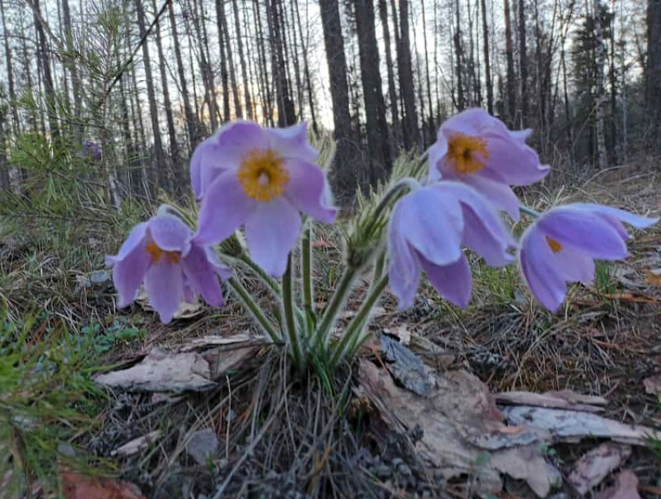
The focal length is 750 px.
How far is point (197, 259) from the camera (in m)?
0.299
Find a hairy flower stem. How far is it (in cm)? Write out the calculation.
Location: (292, 319)
Edges: (290, 253), (299, 371)
Span in pixels = √((299 − 290)² + (371 − 253)²) = 118 px
Real span ≈ 5.2 cm
Distance from the camera = focal length × real span ÷ span in pixels = 750 × 5.2 ÷ 118 = 33.1 cm
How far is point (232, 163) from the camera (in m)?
0.287
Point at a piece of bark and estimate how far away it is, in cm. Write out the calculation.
Location: (162, 373)
Edges: (94, 379), (209, 370)
Span in pixels = √((209 − 94)² + (379 − 370)²) = 115 px
Real span ≈ 5.6 cm
Distance from the camera = focal length × real span ÷ span in pixels = 750 × 5.6 ÷ 115 = 36.5 cm
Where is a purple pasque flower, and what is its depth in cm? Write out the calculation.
Location: (259, 190)
Edges: (220, 130), (295, 242)
Span in pixels = √((295 − 220)² + (242 − 130)²) = 135 px
Real span ≈ 5.2 cm
Distance from the camera = focal length × real span ÷ span in pixels = 750 × 5.2 ÷ 135 = 28.9 cm
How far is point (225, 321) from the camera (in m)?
0.483
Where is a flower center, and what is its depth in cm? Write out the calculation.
Location: (263, 175)
Edges: (252, 150), (274, 198)
Span in pixels = √((274 − 252)² + (198 − 150)²) = 53 px
Real span ≈ 2.1 cm
Distance from the camera = focal length × real span ÷ span in pixels = 750 × 2.1 ÷ 53 = 29.7 cm
